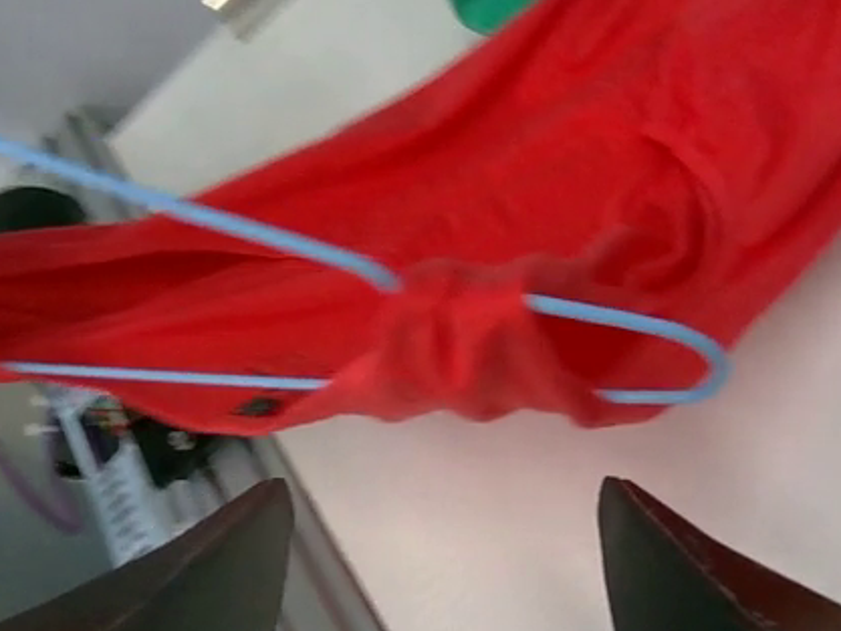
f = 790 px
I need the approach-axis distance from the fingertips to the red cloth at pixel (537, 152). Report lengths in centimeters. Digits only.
25.3
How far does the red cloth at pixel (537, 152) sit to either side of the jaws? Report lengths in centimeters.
right: 4.4
